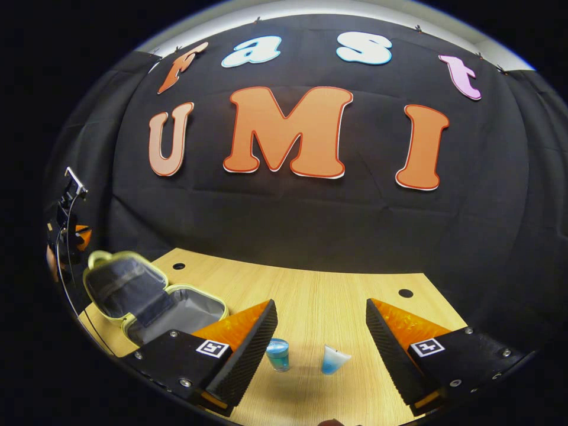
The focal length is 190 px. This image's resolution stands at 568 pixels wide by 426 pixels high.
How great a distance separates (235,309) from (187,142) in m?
0.618

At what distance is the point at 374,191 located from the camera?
1.651 ft

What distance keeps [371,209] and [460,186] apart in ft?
1.114

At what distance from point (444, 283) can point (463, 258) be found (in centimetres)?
16.7

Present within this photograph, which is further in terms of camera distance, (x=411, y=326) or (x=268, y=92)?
(x=268, y=92)

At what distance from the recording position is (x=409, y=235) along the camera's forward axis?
0.531 meters

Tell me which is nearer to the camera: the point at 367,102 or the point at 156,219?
the point at 367,102

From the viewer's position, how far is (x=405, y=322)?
8.4 centimetres

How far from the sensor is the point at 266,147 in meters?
0.516

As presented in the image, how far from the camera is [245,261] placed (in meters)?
0.720

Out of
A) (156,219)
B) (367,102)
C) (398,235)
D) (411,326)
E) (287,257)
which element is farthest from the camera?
(156,219)

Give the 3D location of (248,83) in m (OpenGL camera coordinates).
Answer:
(-0.140, 0.459, -0.465)

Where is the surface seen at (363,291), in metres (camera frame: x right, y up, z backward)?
(0.252, -0.297, -0.539)

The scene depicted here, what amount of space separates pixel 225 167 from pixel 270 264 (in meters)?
0.419

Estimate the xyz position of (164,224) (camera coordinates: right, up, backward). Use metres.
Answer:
(-0.543, -0.051, -0.730)

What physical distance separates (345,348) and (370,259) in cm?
37.3

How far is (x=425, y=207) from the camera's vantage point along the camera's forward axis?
1.578 ft

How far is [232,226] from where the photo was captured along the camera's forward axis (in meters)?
0.653

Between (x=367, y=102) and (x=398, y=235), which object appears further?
(x=398, y=235)

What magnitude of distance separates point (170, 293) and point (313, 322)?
1.361 feet

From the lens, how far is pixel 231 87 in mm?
477

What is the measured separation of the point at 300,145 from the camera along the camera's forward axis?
1.621 ft

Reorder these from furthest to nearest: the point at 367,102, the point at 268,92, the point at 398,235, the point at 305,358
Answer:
the point at 398,235
the point at 268,92
the point at 367,102
the point at 305,358
